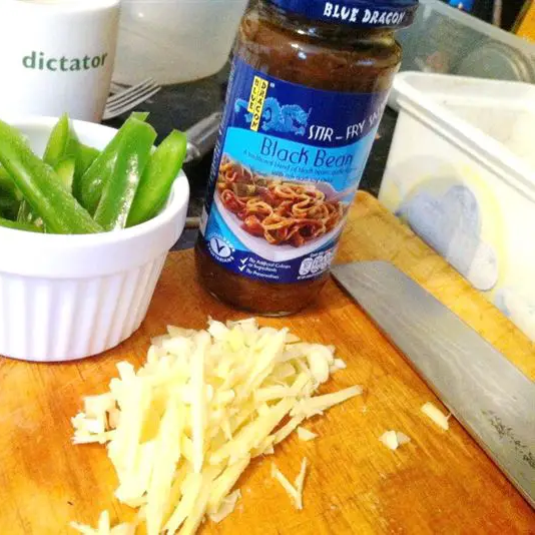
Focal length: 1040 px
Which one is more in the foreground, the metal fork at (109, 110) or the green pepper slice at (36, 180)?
the green pepper slice
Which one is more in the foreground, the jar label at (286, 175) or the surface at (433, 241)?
the jar label at (286, 175)
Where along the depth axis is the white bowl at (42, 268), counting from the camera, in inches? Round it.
approx. 15 in
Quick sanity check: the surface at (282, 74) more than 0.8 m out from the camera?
nope
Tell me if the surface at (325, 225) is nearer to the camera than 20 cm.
nope
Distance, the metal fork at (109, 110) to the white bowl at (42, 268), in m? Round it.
approx. 0.24 m
